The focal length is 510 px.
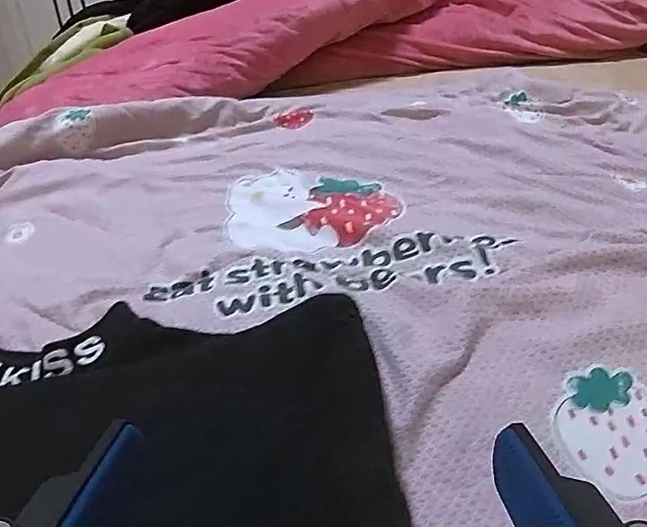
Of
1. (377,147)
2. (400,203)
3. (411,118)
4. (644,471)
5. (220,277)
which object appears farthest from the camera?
(411,118)

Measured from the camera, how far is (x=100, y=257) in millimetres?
405

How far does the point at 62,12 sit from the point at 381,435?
3439mm

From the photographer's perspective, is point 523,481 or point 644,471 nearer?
point 523,481

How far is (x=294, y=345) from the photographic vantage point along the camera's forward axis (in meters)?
0.261

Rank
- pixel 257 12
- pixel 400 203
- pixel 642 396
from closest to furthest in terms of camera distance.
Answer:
pixel 642 396 < pixel 400 203 < pixel 257 12

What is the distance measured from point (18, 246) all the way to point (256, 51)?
1.501 ft

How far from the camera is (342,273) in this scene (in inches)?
12.98

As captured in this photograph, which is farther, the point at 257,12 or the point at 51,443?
the point at 257,12

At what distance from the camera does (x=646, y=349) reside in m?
0.228

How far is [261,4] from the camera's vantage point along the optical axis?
76.1cm

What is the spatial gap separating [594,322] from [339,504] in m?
0.172

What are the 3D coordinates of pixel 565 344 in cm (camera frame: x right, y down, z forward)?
(12.8, 4.1, 24.4)

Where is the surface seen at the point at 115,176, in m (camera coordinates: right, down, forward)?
(-0.229, -0.098, 0.524)

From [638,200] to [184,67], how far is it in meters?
0.626

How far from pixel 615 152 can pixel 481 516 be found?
1.313 feet

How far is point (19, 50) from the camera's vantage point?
9.038 feet

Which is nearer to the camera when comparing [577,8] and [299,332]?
[299,332]

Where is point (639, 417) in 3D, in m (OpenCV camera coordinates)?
(0.150, 0.070, 0.198)

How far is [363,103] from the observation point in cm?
65.0

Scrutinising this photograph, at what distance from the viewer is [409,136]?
519 millimetres

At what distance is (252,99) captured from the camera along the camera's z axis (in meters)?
0.782

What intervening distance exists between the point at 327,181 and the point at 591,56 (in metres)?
0.728
